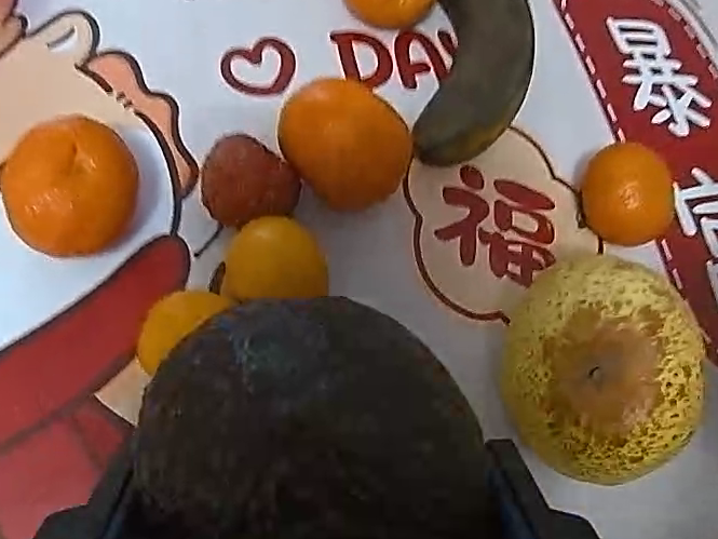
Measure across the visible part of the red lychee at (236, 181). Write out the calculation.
Real span ≈ 2.9 cm
Endpoints: (201, 191), (289, 167)
Apparent span = sqrt((289 - 201)^2 + (191 - 167)^2) = 91 px
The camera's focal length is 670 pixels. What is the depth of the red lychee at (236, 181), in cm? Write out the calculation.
Depth = focal length * real span / apparent span = 670 * 2.9 / 91 = 21.4 cm
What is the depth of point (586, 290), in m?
0.180
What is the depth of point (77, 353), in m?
0.205
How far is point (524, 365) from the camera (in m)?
0.187
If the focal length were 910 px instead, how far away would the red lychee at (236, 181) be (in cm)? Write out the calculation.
Depth = focal length * real span / apparent span = 910 * 2.9 / 91 = 29.0 cm
